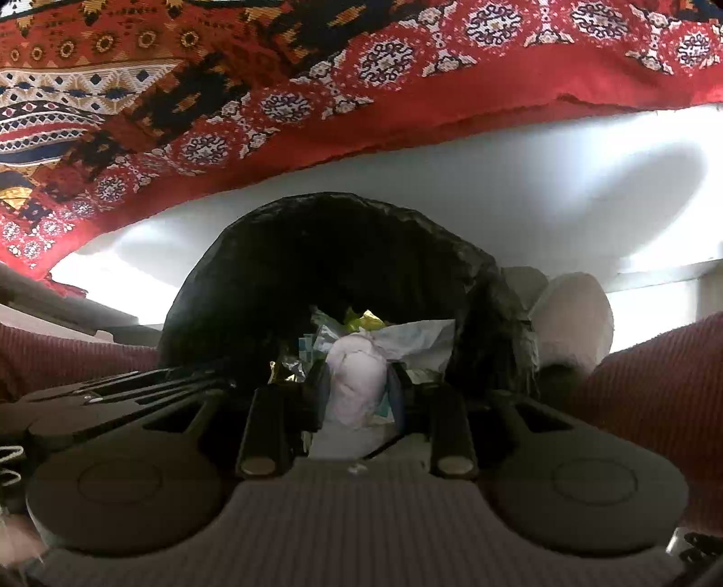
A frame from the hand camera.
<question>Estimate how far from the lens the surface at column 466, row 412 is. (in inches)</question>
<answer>3.0 in</answer>
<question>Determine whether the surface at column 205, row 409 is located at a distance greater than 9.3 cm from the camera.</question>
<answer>no</answer>
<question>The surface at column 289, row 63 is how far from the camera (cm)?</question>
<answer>11.8 cm</answer>
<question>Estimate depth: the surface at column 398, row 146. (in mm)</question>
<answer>165 mm</answer>
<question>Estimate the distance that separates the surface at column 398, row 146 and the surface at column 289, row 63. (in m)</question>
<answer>0.072 m</answer>
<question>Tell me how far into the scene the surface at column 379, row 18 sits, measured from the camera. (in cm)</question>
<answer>10.1 cm</answer>
